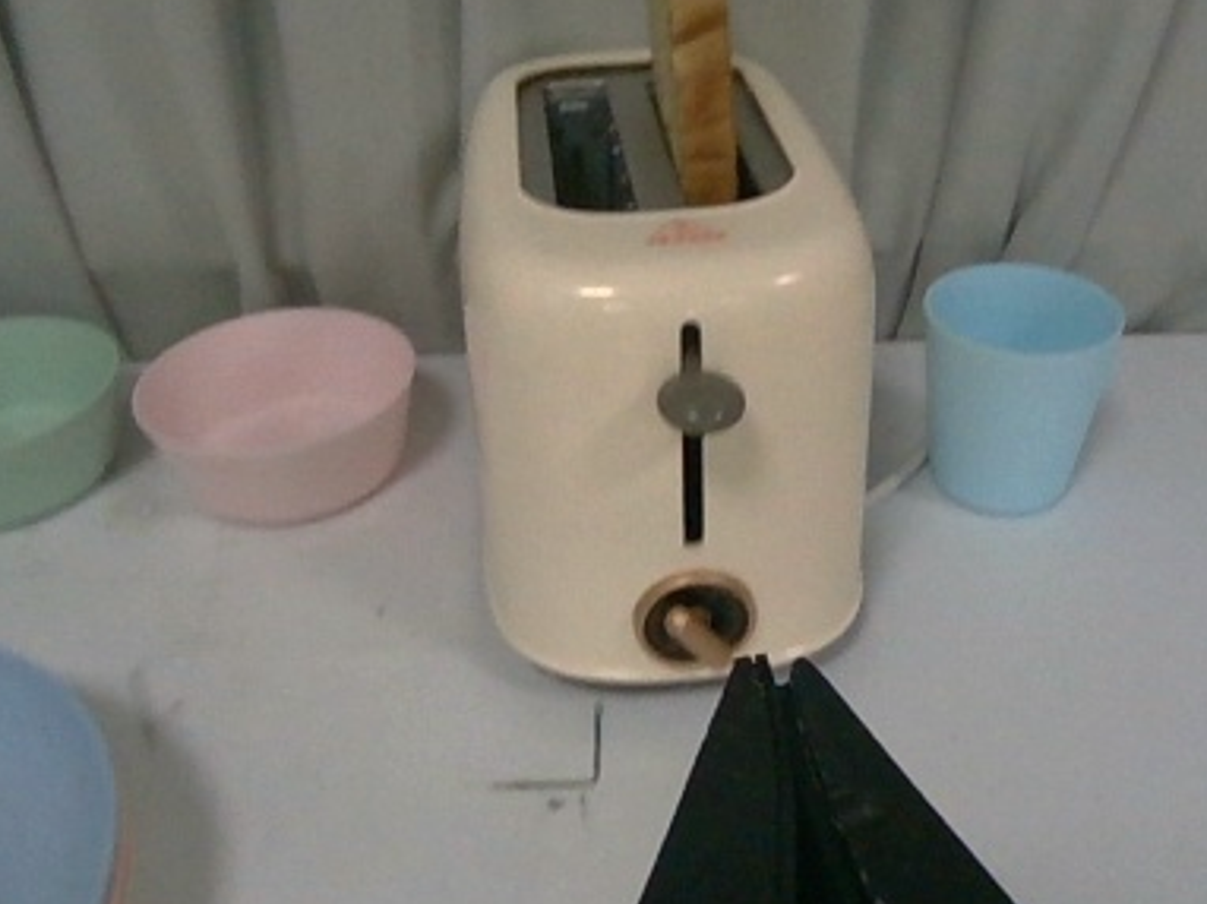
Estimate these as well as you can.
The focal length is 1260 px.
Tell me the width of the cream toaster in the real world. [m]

0.123

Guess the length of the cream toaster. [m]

0.186

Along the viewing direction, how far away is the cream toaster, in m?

0.356

